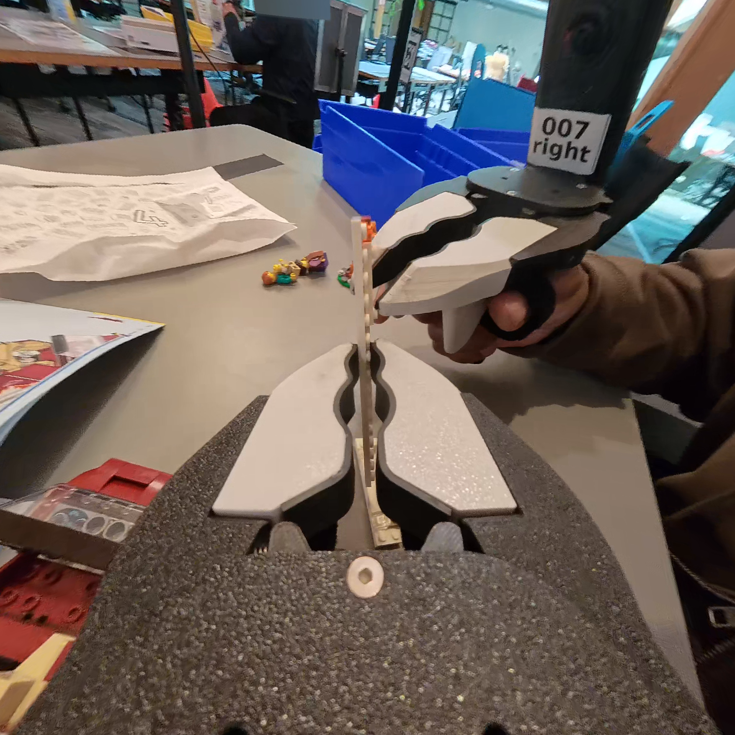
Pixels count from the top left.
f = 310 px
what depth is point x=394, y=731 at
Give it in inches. 1.4
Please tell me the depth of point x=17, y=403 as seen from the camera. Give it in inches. 5.4
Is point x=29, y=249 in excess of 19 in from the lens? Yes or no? no
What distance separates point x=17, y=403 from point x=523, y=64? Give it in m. 6.639
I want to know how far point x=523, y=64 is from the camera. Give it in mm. 4472
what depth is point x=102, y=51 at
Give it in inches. 49.3
